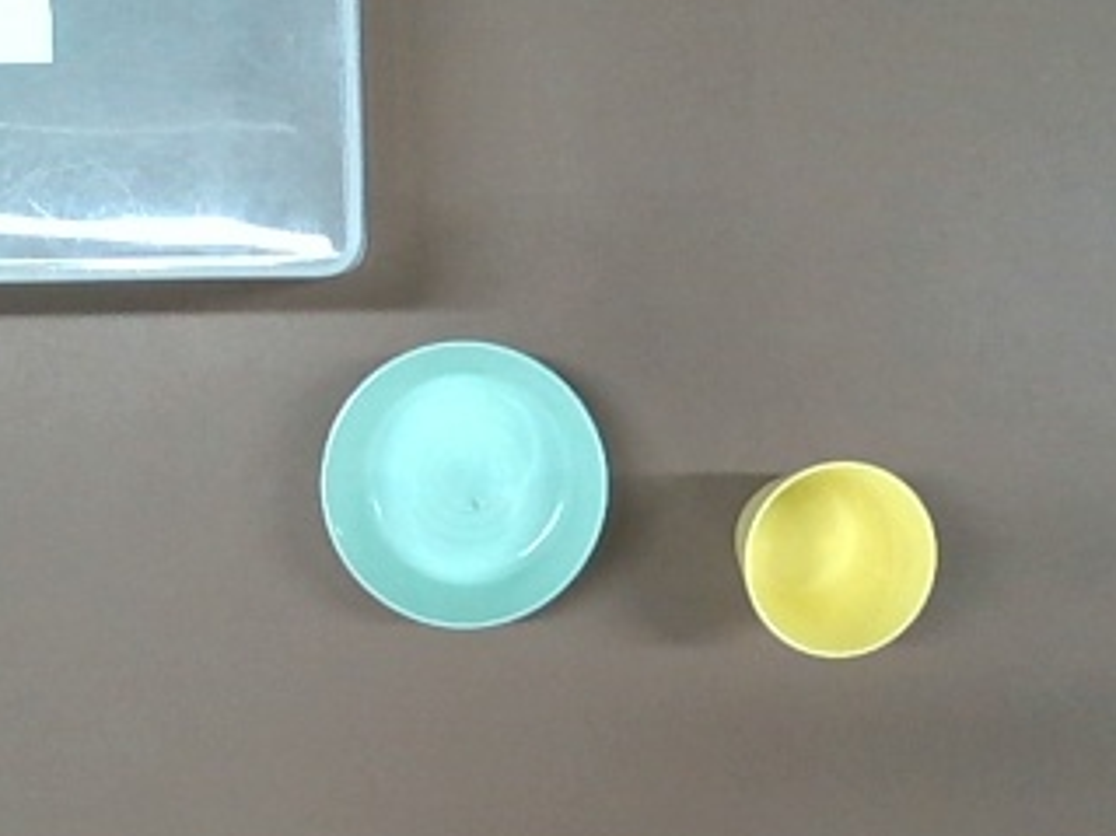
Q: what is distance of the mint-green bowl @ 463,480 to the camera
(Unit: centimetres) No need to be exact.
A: 61cm
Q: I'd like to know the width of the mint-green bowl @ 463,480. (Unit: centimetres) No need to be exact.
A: 12cm
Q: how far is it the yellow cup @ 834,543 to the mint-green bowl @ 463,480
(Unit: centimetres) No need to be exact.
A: 16cm
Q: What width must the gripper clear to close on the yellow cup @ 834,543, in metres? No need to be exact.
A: 0.08m
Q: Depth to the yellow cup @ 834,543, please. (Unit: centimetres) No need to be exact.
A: 59cm
